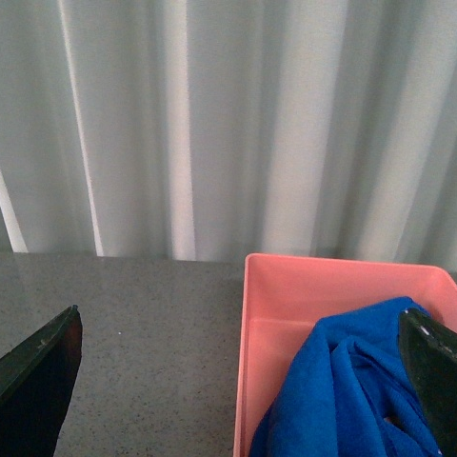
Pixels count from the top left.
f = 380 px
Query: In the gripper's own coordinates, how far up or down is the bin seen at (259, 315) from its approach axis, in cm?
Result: Move the gripper 29.2 cm down.
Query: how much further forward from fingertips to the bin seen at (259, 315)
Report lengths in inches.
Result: Still 12.7 in.
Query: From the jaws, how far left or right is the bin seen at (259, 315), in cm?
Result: About 7.0 cm to the right.
